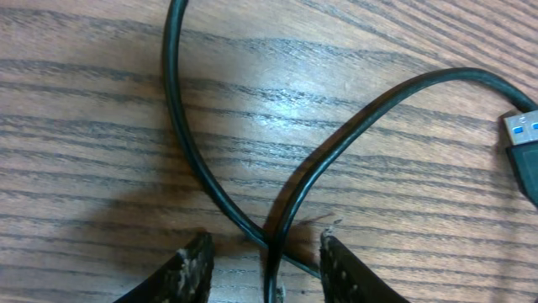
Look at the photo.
Distance and direction, both horizontal and vertical, from the gripper's aim to the USB plug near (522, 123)?
A) 110mm left / 32mm up
B) 110mm right / 32mm down
C) 110mm right / 32mm up
D) 110mm left / 32mm down
C
